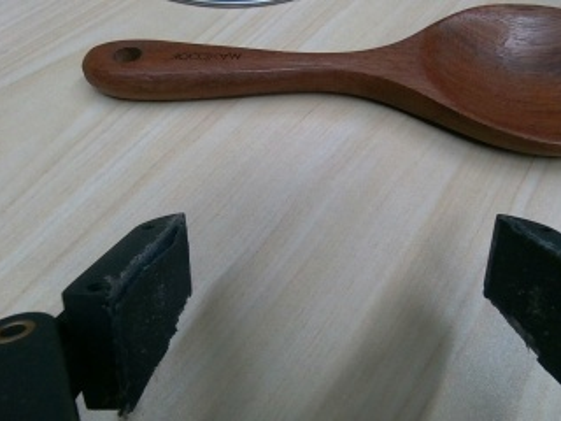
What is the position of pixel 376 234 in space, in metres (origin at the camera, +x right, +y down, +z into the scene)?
(0.032, 0.008, 0.124)

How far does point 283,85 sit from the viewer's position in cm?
14.3

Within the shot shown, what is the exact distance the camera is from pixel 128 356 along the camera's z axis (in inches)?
2.65

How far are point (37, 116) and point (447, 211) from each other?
0.15m

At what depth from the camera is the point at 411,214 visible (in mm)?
127

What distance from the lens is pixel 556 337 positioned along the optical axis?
0.230ft

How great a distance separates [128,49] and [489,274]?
0.465 feet

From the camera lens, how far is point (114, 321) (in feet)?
0.21

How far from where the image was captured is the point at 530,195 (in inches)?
5.11

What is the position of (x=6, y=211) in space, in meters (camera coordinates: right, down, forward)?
(-0.089, 0.000, 0.128)

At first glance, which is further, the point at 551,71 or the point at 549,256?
the point at 551,71

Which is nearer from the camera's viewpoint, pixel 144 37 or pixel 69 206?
pixel 69 206

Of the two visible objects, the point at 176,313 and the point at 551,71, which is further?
the point at 551,71

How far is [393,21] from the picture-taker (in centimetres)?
17.2

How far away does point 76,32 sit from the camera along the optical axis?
0.17 metres

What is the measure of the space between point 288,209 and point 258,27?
0.303 feet

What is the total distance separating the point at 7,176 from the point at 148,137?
0.05 meters

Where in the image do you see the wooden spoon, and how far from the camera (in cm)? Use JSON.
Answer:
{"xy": [390, 74], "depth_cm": 13.7}
